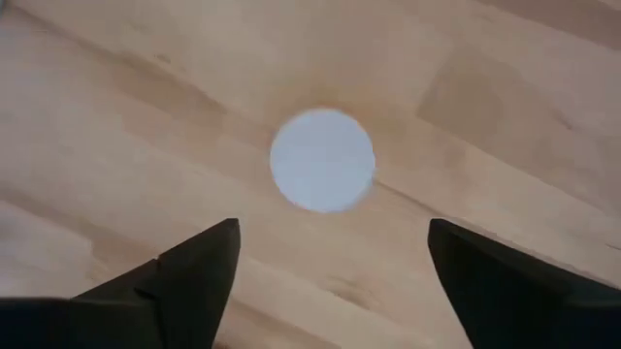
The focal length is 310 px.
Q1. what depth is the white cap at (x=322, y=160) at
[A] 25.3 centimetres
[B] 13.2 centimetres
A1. B

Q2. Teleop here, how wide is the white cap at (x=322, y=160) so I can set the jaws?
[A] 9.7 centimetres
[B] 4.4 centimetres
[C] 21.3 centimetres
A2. B

